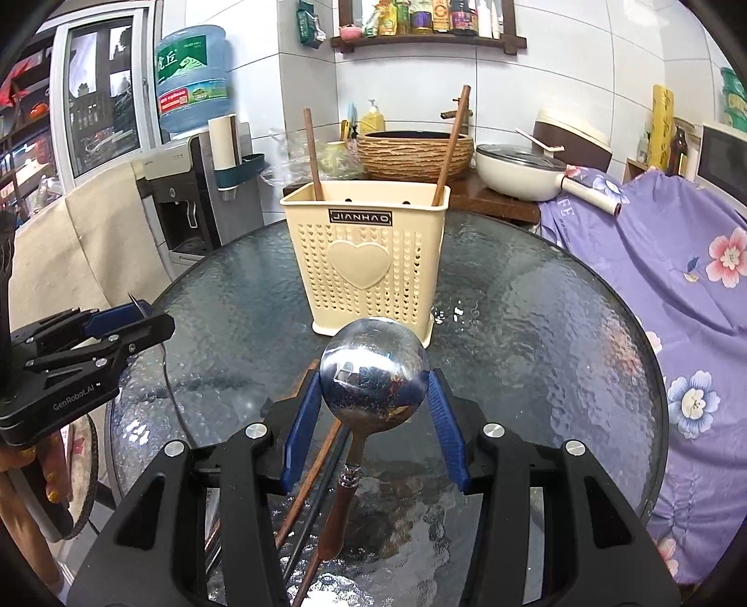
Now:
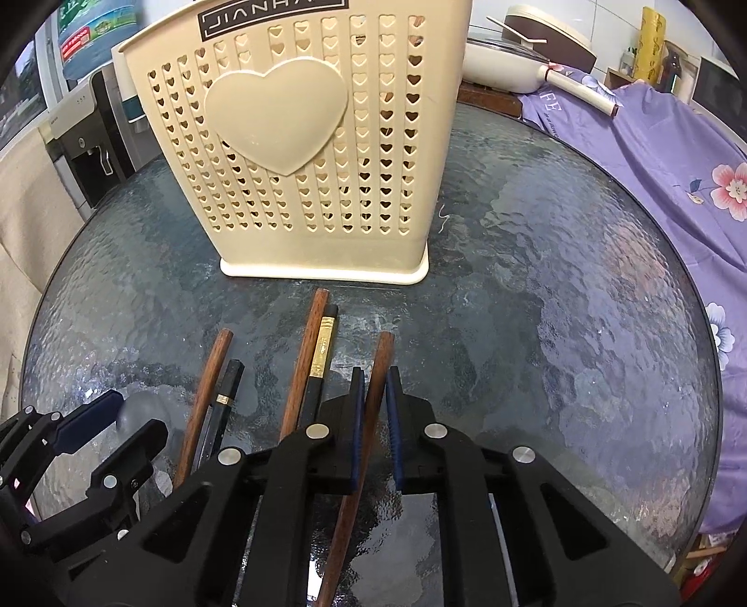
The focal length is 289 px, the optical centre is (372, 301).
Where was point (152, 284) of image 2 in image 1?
[262, 328]
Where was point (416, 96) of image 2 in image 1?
[418, 264]
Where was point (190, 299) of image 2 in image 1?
[291, 342]
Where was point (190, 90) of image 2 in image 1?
[321, 241]
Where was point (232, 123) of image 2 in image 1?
[340, 263]
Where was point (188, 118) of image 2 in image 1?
[317, 252]
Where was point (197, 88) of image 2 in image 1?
[325, 241]
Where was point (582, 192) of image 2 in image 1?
[560, 293]
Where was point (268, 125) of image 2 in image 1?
[356, 267]
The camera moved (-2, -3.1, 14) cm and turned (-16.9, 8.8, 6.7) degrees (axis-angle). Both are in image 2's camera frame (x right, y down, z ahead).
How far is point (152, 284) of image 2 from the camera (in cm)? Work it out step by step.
Same point in image 1: (262, 328)
Lens distortion: too large to triangulate
Depth by eye: about 17.1 cm
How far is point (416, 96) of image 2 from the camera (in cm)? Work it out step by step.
Same point in image 1: (418, 264)
Lens distortion: too large to triangulate
Depth by eye: about 7.9 cm
